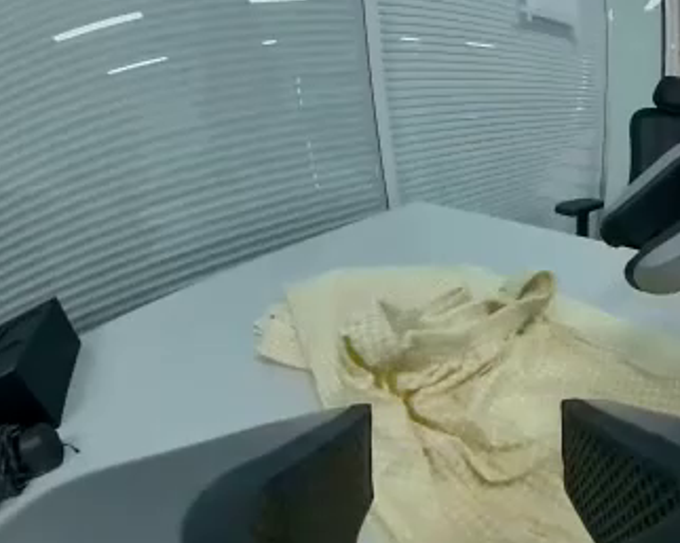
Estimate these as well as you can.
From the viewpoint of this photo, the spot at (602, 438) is 5.5 cm away.
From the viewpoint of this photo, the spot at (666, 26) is 90.9 cm away.
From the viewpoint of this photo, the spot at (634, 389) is 15.5 cm away.
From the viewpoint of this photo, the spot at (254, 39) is 54.7 cm away.
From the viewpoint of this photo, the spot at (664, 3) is 85.0 cm away.
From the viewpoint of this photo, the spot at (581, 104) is 86.8 cm away.
